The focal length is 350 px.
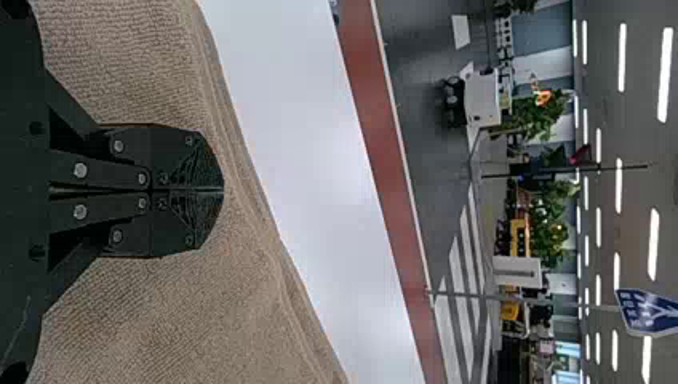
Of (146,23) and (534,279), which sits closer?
(146,23)

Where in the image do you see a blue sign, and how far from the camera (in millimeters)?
[646,312], 2496 millimeters

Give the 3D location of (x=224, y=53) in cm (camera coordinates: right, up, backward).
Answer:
(-8.6, 10.3, -25.8)

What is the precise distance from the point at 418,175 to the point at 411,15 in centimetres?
170.7

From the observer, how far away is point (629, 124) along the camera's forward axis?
641.0cm

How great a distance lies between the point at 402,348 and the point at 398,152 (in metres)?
2.62

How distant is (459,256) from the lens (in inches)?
200.23

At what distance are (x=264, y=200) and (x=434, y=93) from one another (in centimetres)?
438.7

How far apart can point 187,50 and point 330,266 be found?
0.24 metres

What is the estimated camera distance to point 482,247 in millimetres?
6746

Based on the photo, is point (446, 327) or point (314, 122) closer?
point (314, 122)

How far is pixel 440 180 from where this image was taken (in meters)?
4.39

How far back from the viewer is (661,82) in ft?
16.02

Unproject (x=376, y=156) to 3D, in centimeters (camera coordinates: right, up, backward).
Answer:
(28.1, 26.1, -261.6)

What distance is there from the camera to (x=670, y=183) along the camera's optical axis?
4782mm

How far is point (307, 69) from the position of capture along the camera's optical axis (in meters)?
0.35

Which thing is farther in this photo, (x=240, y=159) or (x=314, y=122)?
(x=314, y=122)

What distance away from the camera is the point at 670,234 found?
192.28 inches
